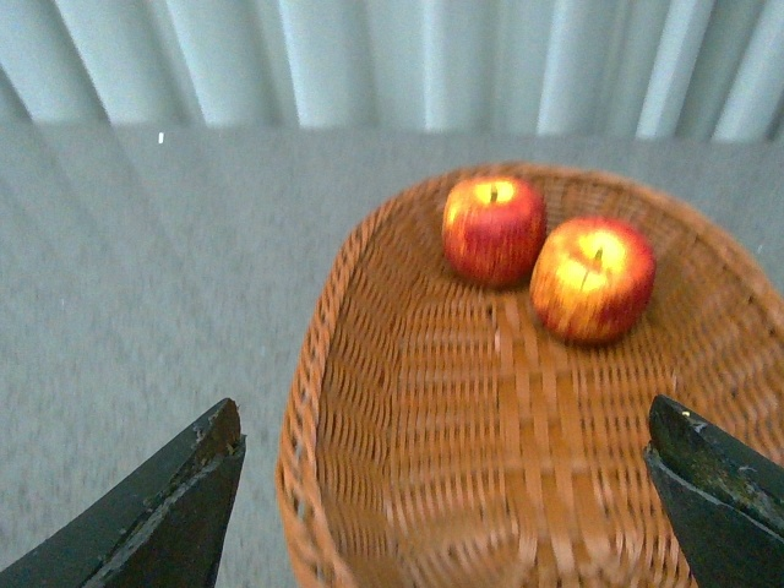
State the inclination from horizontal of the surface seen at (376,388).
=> 56 deg
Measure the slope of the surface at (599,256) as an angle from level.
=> 8 deg
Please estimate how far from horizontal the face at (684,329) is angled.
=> 62 deg
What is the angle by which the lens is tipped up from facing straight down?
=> 49 deg
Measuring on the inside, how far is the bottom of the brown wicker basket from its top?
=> 0.054 m
